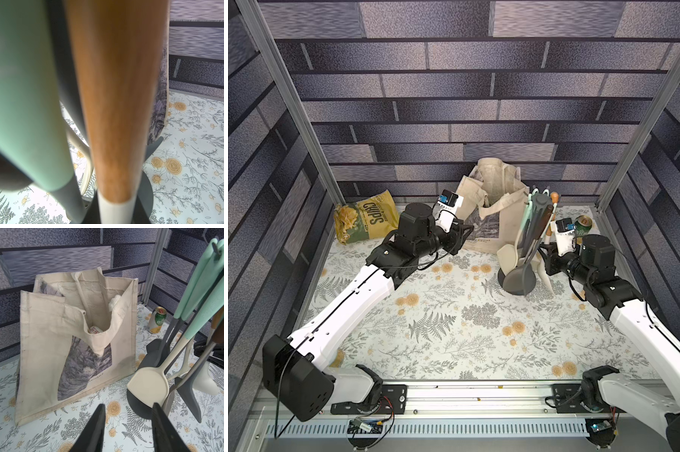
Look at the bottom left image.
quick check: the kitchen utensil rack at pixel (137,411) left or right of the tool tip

Right

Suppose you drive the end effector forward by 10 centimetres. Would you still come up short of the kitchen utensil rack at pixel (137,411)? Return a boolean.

True

